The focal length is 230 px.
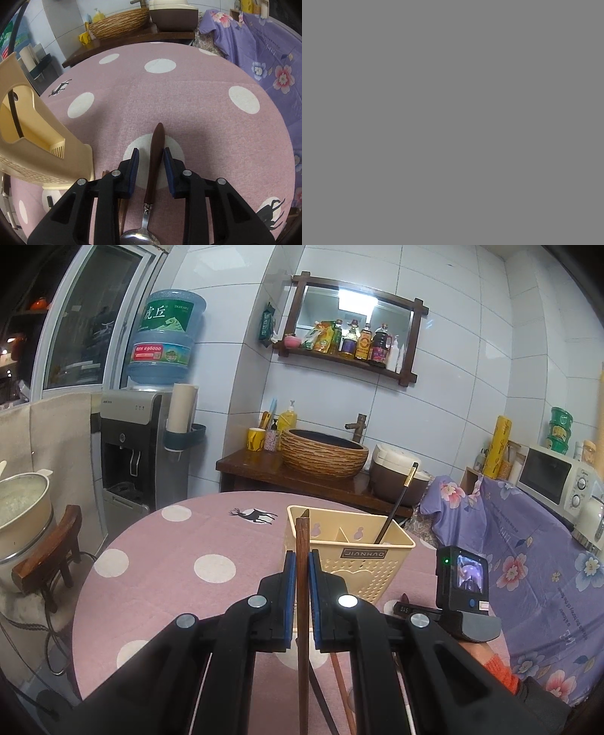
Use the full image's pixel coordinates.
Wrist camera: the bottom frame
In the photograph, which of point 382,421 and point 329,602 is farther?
point 382,421

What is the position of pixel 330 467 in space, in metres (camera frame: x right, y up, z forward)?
(0.104, 0.116, 0.856)

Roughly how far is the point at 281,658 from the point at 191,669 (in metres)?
0.226

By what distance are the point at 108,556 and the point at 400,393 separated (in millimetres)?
1353

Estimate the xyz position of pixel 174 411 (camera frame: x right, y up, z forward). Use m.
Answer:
(-0.425, 0.287, 0.640)

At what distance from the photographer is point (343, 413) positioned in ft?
3.829

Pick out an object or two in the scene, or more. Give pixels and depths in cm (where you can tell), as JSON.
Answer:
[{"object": "cream utensil holder", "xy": [362, 566], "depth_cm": 23.3}, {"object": "purple floral cloth", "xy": [528, 547]}, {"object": "woven basin", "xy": [324, 452], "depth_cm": 82.5}, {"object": "black chopstick", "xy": [397, 505]}, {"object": "brown wooden chopstick", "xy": [302, 584], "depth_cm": 11.3}]

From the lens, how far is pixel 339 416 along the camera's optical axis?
1178mm

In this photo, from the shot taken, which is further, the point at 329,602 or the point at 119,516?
the point at 119,516

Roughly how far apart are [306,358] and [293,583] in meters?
1.263

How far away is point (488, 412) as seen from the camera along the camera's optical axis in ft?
3.314

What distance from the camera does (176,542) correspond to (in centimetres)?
37.7

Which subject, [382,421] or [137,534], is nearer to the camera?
[137,534]

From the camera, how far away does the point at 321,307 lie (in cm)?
95.4

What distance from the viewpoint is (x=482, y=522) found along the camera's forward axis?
0.806 metres

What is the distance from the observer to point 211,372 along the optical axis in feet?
2.585

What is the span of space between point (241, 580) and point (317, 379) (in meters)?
1.103

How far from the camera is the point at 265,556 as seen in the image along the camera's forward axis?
408 millimetres
